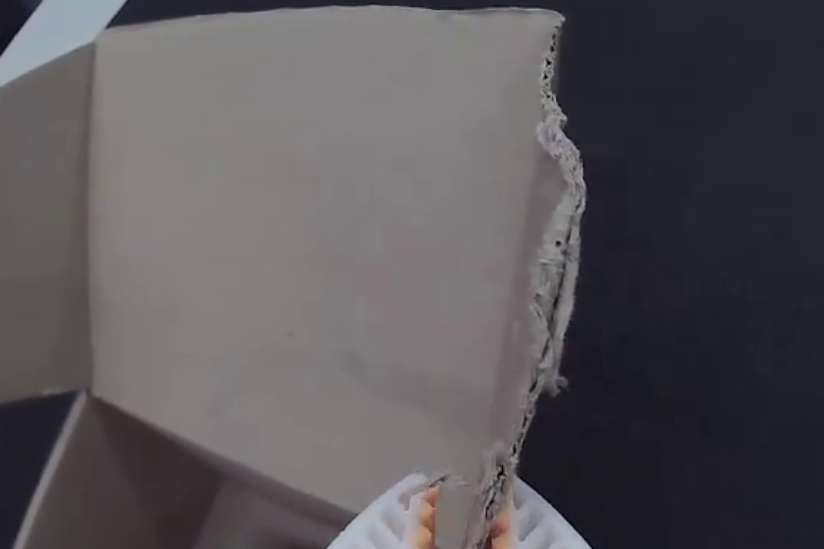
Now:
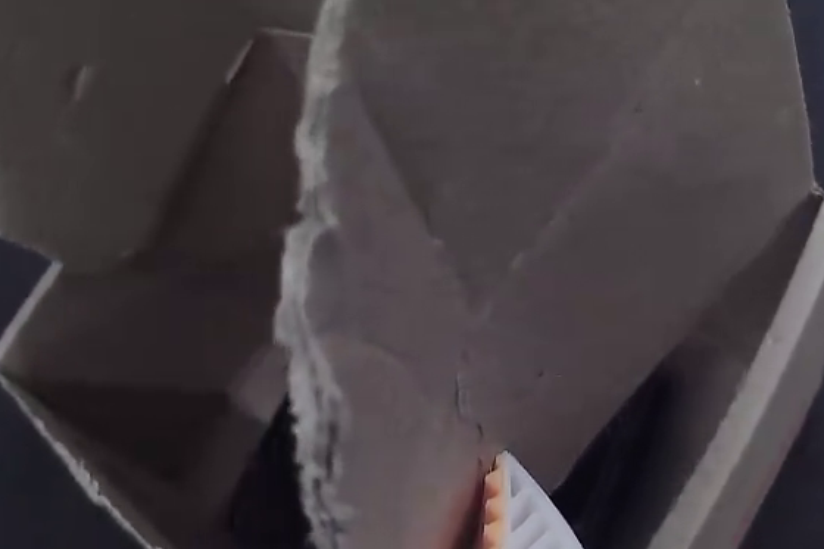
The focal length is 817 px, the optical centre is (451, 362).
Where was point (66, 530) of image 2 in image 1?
out of view
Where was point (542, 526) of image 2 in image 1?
moved
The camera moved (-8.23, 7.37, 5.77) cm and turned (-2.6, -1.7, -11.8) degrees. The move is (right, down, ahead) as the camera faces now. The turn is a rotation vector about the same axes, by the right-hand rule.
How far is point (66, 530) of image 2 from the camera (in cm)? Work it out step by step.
In image 1: out of view, so can't triangulate
Depth by eye: about 26.8 cm
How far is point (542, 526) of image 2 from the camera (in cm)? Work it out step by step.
In image 1: it moved, so can't triangulate
Depth by eye: about 12.1 cm
